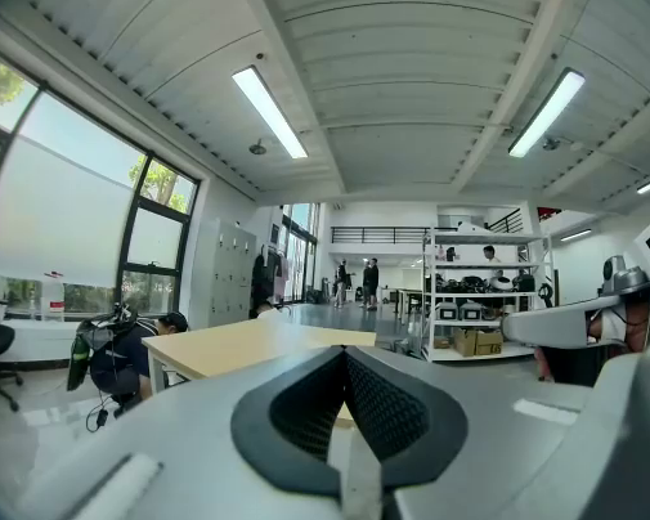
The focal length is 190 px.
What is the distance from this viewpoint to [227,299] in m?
2.643

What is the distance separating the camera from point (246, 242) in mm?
2979

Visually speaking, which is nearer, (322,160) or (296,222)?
(322,160)

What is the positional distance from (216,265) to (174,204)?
112.0cm

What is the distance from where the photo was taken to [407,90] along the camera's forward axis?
129.5cm

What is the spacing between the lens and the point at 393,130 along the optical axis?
184.0cm

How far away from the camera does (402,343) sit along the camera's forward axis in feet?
8.511

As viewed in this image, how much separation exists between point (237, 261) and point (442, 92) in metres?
3.225

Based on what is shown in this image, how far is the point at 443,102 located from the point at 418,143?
65.7 centimetres

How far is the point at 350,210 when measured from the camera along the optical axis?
5.642 meters

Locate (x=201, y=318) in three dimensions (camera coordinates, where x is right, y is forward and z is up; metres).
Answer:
(-1.681, 2.384, -0.794)

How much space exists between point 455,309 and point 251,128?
340.7 cm

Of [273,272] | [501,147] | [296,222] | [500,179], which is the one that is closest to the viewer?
[501,147]

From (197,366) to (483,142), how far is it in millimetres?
2949

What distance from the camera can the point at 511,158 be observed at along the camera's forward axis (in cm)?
174.1

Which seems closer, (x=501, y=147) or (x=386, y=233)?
(x=501, y=147)

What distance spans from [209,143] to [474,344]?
4.357m

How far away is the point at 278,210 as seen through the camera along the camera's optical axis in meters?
4.501

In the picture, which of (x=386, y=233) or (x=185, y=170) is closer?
(x=185, y=170)

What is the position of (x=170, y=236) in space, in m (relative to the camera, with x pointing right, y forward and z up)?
(-2.188, 2.381, 0.320)

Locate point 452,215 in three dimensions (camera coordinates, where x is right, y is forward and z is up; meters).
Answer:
(3.835, 5.052, 1.344)

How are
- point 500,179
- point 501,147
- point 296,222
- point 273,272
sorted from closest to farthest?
point 501,147 → point 500,179 → point 273,272 → point 296,222

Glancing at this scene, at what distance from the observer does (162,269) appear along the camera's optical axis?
2.295 meters
